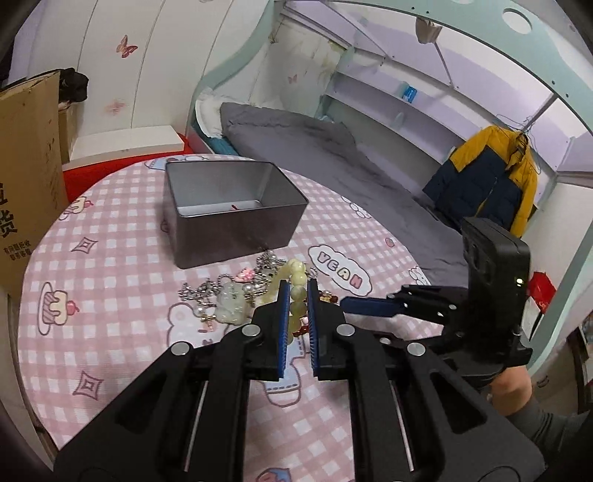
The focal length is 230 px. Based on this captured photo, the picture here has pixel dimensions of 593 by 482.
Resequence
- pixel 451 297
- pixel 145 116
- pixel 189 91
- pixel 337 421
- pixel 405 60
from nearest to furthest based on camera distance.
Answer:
1. pixel 337 421
2. pixel 451 297
3. pixel 145 116
4. pixel 189 91
5. pixel 405 60

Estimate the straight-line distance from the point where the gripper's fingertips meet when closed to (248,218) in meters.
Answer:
0.10

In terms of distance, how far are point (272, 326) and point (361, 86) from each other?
196.4 cm

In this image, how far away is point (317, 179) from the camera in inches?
37.82

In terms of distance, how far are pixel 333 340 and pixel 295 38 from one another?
177.1 cm

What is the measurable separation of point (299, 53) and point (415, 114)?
944 millimetres

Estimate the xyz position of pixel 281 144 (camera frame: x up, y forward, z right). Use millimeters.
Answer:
(428, 1112, -87)

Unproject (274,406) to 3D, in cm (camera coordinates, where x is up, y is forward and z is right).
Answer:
(-13.8, 13.7, -1.9)

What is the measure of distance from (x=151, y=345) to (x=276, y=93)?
1.74m

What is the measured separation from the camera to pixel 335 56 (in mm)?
1504

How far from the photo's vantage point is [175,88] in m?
1.00

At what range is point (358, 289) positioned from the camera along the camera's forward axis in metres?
0.27

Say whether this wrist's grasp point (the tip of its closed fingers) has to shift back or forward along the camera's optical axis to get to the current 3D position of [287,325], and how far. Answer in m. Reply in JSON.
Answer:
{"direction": "back", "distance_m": 0.048}

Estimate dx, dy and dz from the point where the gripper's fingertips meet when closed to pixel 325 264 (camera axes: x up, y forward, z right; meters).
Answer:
(-0.011, 0.156, 0.035)

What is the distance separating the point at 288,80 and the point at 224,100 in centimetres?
56.5

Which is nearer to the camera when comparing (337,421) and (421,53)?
(337,421)

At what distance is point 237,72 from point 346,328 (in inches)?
61.36

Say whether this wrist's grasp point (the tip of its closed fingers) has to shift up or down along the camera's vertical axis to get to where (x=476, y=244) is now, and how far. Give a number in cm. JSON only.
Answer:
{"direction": "up", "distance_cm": 2.3}

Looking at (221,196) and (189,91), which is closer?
(221,196)

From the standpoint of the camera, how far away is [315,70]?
151.8 centimetres

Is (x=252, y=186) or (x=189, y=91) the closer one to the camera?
(x=252, y=186)

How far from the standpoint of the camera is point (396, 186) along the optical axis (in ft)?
4.21

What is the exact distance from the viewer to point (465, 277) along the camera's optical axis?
0.80 m

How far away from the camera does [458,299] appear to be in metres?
0.17

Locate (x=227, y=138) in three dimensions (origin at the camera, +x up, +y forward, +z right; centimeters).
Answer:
(46.7, 109.8, -37.0)

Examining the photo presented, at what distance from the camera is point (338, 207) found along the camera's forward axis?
0.42m

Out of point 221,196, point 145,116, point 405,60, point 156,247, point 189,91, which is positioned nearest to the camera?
point 156,247
